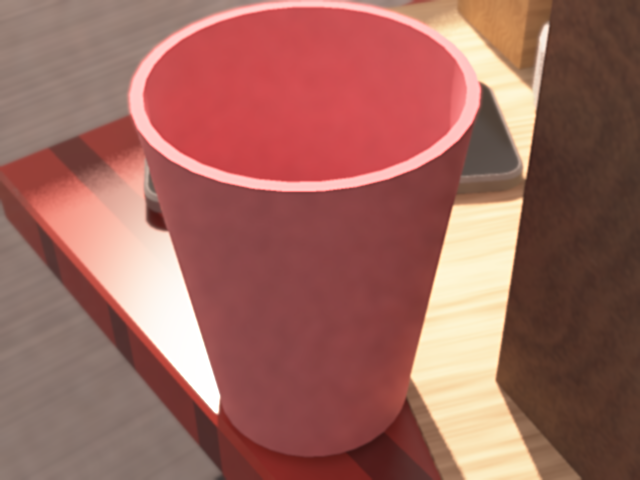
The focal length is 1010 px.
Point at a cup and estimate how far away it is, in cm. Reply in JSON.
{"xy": [307, 254], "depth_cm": 22.5}
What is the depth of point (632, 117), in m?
0.21
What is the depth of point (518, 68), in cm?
44.5
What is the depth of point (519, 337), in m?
0.29
